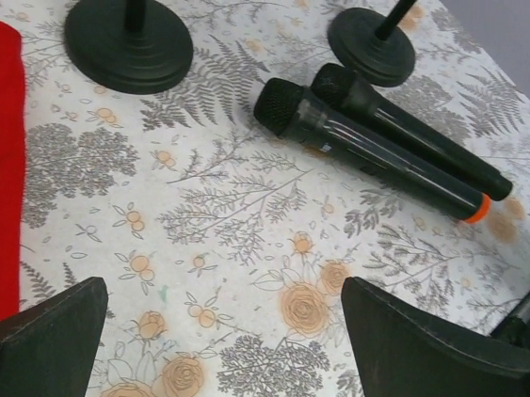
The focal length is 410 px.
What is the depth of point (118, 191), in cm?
30.2
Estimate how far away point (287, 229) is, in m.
0.34
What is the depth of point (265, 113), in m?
0.35
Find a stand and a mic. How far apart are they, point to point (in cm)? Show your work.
Stand: pixel (126, 37), depth ≈ 34.5 cm
Mic: pixel (340, 87), depth ≈ 37.1 cm
Offset across the image ≈ 19.3 cm
Depth offset = 37.1 − 34.5 = 2.6 cm
Distance = √(offset across the image² + depth offset²) = √(19.3² + 2.6²) = 19.5 cm
